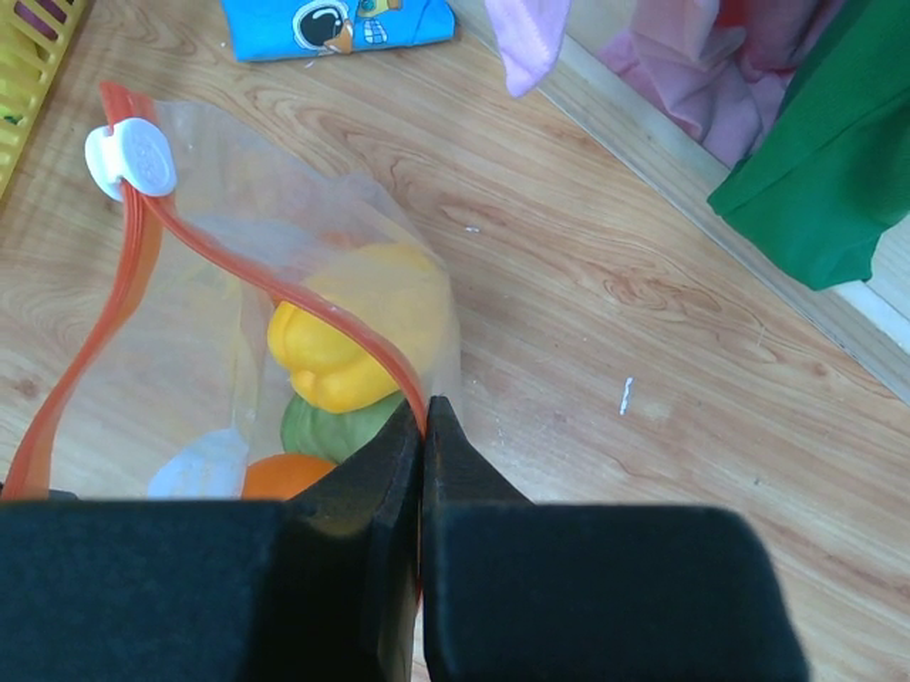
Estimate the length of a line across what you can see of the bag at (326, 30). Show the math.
True size ≈ 15.0 cm
Edge pixels: (231, 30), (454, 30)
Size in the image = 454 − 231 = 223 px
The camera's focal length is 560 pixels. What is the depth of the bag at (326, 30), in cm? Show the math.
Distance from the camera = focal length × true size / size in the image = 560 × 15.0 / 223 = 37.7 cm
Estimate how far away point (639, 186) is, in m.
0.38
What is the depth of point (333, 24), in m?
0.36
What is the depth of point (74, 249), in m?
0.39
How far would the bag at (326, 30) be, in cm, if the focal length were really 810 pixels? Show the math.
Distance from the camera = focal length × true size / size in the image = 810 × 15.0 / 223 = 54.5 cm
